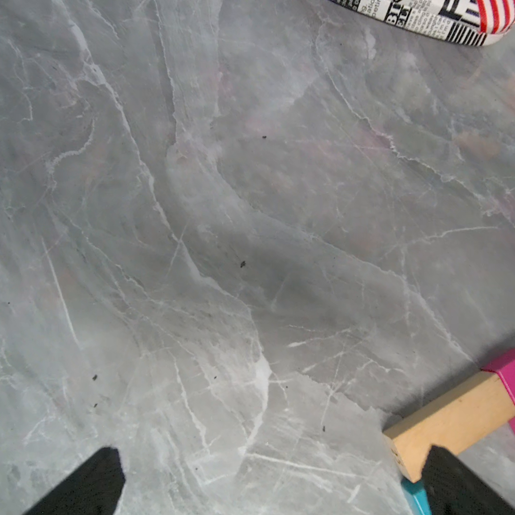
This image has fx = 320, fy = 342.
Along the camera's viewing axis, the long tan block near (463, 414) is 7 in out.
